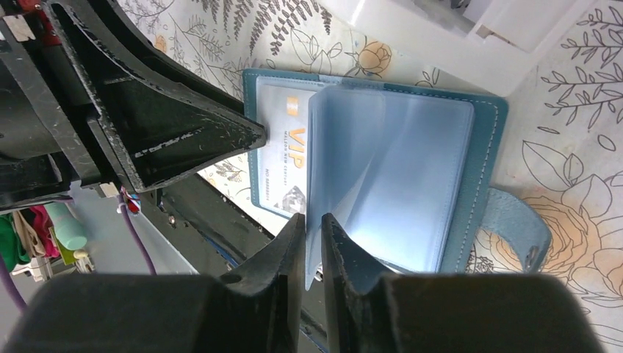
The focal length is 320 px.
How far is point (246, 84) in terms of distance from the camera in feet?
0.707

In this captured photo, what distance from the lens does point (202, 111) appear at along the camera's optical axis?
0.599 feet

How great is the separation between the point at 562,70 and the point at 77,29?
0.201 metres

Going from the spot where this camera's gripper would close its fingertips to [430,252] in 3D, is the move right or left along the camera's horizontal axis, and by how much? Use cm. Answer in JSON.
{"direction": "right", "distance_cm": 6.4}

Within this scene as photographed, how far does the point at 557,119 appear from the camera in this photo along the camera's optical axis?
127 millimetres

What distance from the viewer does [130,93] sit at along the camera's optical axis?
16.4cm

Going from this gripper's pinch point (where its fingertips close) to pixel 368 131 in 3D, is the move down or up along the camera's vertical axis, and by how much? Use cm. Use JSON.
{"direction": "up", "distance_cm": 4.5}

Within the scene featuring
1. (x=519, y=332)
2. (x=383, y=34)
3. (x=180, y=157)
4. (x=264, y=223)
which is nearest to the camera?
(x=519, y=332)

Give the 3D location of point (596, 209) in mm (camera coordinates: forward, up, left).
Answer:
(127, -12, -114)

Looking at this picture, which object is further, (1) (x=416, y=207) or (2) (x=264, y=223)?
(2) (x=264, y=223)

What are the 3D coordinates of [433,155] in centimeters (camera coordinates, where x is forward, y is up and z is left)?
(15.7, 1.2, -5.9)

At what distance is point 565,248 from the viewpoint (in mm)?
137

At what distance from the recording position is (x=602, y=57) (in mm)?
114

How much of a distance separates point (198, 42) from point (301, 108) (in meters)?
0.123

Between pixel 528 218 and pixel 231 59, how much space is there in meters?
0.212

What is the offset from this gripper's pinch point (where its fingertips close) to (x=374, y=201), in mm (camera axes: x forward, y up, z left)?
(35, 6, -35)

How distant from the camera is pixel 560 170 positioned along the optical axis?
0.428ft

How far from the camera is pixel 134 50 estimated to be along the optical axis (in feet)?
0.584

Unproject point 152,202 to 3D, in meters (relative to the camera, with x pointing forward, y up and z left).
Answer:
(0.379, -0.027, 0.194)

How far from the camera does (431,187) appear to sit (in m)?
0.162

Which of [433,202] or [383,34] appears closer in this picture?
[383,34]

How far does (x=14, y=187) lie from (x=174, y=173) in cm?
23.5

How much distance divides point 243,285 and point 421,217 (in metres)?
0.126

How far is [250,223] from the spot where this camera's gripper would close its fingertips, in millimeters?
140

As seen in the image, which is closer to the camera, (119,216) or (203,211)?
(203,211)

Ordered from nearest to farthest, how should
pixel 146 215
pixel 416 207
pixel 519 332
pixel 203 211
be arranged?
1. pixel 519 332
2. pixel 416 207
3. pixel 203 211
4. pixel 146 215

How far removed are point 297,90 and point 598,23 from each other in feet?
0.449
